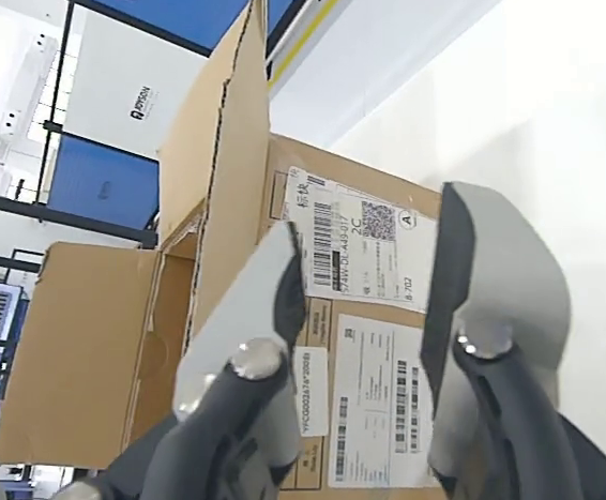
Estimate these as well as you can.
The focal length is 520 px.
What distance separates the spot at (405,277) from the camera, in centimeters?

approximately 36.6 centimeters

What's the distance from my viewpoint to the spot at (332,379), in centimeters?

approximately 32.7 centimeters

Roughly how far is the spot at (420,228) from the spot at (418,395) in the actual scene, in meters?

approximately 0.116 meters

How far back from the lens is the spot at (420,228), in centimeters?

approximately 38.1 centimeters

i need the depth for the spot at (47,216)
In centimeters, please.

approximately 99.3 centimeters

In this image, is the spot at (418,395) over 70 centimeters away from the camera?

no

